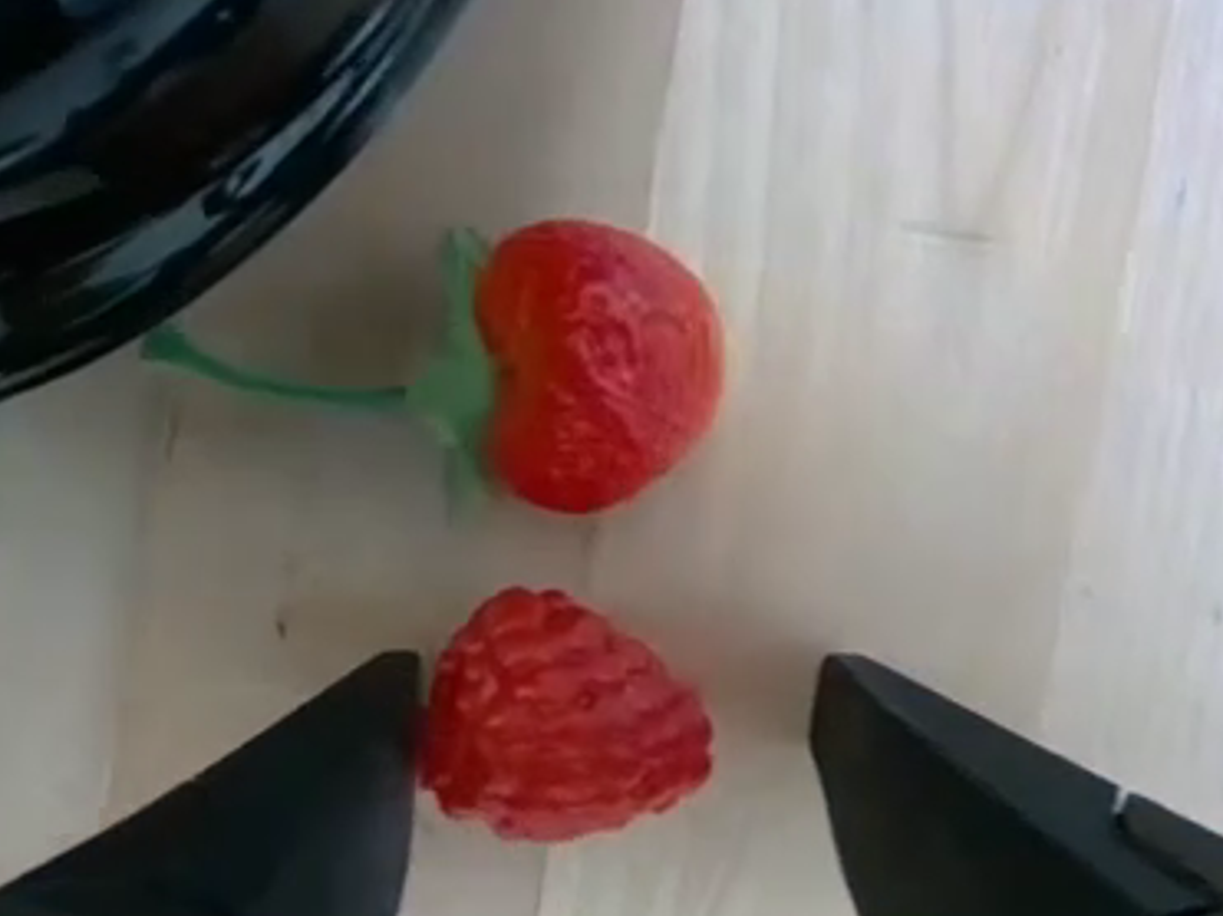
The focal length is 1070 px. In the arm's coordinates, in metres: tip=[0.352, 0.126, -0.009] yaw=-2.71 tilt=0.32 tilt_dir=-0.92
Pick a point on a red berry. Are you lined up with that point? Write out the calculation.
Red berry: at (598, 317)
Going straight down, the gripper lands at: (629, 700)
Error right in the picture ≈ -0.003 m
Error up in the picture ≈ 0.038 m
Picture right, in the arm's axes = (cos(yaw), sin(yaw)) = (cos(-2.71), sin(-2.71)) = (-0.908, -0.418)
Picture up, in the arm's axes = (-sin(yaw), cos(yaw)) = (0.418, -0.908)
Move = error right × picture right + error up × picture up = -0.003 × (-0.908, -0.418) + 0.038 × (0.418, -0.908) = (0.019, -0.033) m
Target = tip + move = (0.352, 0.126) + (0.019, -0.033) = (0.371, 0.093) m
Distance to move = √(0.019² + (-0.033)²) = 0.038 m
Lined up (within 0.02 m)? 0.038 ≥ 0.02, so no
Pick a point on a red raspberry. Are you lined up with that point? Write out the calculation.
Red raspberry: at (568, 729)
Going straight down, the gripper lands at: (629, 700)
Error right in the picture ≈ -0.005 m
Error up in the picture ≈ 0.001 m
Picture right, in the arm's axes = (cos(yaw), sin(yaw)) = (cos(-2.71), sin(-2.71)) = (-0.908, -0.418)
Picture up, in the arm's axes = (-sin(yaw), cos(yaw)) = (0.418, -0.908)
Move = error right × picture right + error up × picture up = -0.005 × (-0.908, -0.418) + 0.001 × (0.418, -0.908) = (0.005, 0.001) m
Target = tip + move = (0.352, 0.126) + (0.005, 0.001) = (0.357, 0.127) m
Distance to move = √(0.005² + 0.001²) = 0.005 m
Lined up (within 0.02 m)? 0.005 < 0.02, so yes
